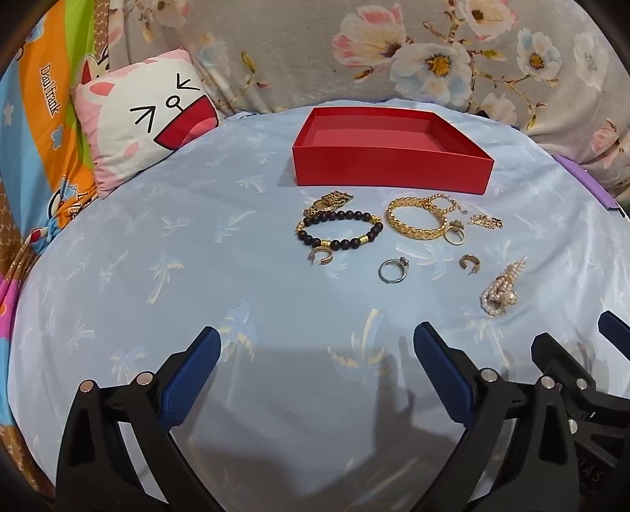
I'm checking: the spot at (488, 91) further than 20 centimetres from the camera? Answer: yes
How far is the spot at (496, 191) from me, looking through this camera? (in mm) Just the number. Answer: 253
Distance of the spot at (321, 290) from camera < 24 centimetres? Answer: yes
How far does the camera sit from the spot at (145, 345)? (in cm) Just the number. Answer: 13.7
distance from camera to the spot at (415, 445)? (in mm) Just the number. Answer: 88
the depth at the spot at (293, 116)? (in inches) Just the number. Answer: 19.1
